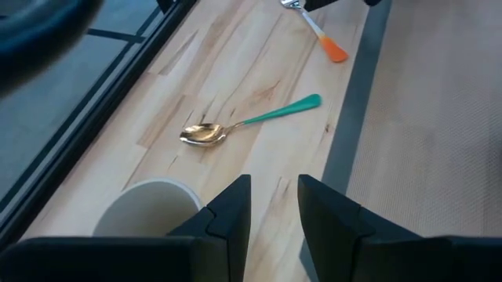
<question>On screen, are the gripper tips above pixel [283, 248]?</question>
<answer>Yep.</answer>
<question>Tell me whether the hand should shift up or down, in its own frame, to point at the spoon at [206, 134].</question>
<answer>In gripper coordinates, the vertical direction toward the spoon at [206, 134] is down.</answer>
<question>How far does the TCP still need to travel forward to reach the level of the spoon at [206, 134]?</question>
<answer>About 19.8 cm along the axis.</answer>
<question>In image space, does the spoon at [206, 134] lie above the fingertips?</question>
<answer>Yep.</answer>
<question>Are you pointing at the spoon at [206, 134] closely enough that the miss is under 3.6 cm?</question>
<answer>nope</answer>
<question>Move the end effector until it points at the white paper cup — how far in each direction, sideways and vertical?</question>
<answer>8.3 cm to the left and 5.3 cm down, roughly.</answer>
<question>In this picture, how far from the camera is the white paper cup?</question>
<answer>18.7 cm.</answer>
